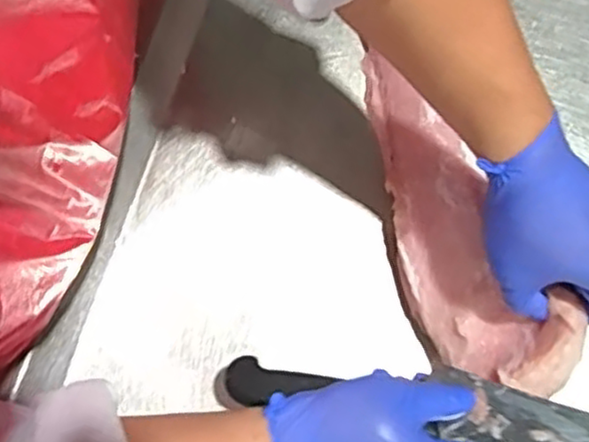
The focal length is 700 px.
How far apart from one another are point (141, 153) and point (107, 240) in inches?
2.86

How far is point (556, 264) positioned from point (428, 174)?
5.25 inches

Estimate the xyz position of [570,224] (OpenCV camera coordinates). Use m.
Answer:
(0.157, 0.002, 0.394)

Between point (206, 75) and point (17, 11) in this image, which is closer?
point (17, 11)

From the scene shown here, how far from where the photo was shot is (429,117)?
1.719 ft

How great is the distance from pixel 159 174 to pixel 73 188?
159 millimetres

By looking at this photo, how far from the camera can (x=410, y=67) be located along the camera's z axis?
378 millimetres

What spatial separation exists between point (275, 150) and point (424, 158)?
120 mm

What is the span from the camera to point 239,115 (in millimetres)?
572

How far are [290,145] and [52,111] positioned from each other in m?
0.25

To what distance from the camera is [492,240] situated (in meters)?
0.40

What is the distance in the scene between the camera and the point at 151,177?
550 millimetres

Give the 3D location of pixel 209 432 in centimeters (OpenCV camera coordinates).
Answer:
(-4.6, 11.4, 37.6)

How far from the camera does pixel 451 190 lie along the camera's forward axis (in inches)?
19.72

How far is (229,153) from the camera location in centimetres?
55.9

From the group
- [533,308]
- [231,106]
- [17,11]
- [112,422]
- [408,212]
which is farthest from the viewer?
[231,106]

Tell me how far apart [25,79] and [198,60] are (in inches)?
11.51

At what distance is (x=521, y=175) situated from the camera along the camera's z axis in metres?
0.38

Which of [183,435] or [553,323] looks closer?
[183,435]

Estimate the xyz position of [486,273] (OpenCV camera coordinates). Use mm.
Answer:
(132, 36, 478)

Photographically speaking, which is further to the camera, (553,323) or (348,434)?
(553,323)

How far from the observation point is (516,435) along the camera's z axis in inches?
16.10

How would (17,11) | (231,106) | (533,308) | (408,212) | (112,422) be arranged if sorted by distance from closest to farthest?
(17,11) → (112,422) → (533,308) → (408,212) → (231,106)
